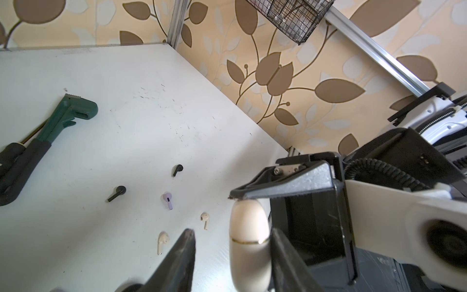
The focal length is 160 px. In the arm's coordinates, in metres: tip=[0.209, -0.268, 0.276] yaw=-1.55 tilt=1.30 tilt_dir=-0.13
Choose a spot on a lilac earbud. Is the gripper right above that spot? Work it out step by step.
Lilac earbud: pixel (167, 196)
Spot straight below the gripper: (231, 240)
Error right in the image: about -0.020 m
Error up in the image: about 0.145 m
Image right, in the arm's axes = (cos(yaw), sin(yaw)) = (cos(-1.55), sin(-1.55)) = (0.021, -1.000)
Image up, in the arm's axes = (-sin(yaw), cos(yaw)) = (1.000, 0.021)
Move = error right * image right + error up * image up = -0.020 * (0.021, -1.000) + 0.145 * (1.000, 0.021) = (0.145, 0.023) m
Goal = tip + move = (0.209, -0.268) + (0.145, 0.023) = (0.354, -0.245) m
Distance to move = sqrt(0.145^2 + 0.023^2) = 0.147 m
Lined up (within 0.02 m)? 0.147 >= 0.02, so no
